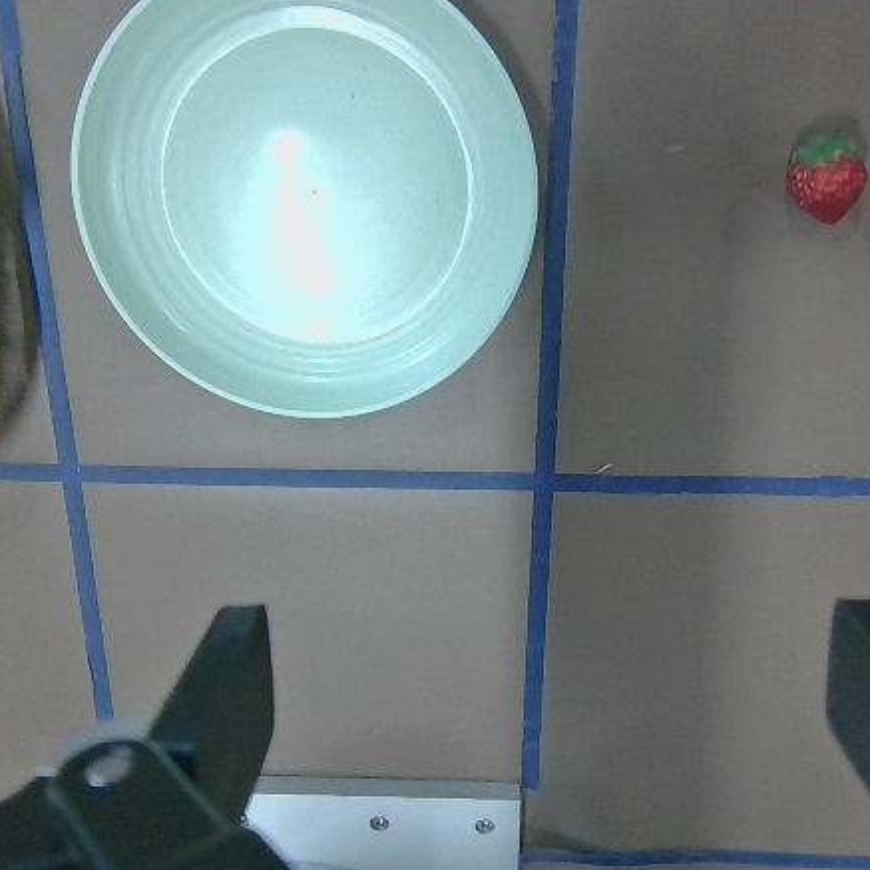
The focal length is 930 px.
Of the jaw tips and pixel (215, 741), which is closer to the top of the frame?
The jaw tips
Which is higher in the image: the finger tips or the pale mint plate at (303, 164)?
The pale mint plate at (303, 164)
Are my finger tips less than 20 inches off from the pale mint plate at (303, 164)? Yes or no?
Yes
